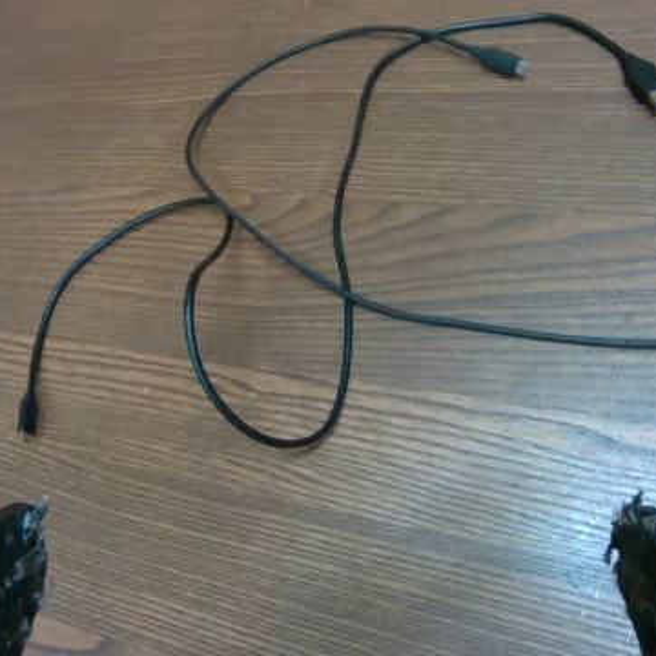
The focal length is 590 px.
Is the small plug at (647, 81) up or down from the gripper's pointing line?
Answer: Up.
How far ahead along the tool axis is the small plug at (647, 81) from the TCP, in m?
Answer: 0.32 m.
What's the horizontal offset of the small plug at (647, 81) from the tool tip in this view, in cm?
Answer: 19 cm right.
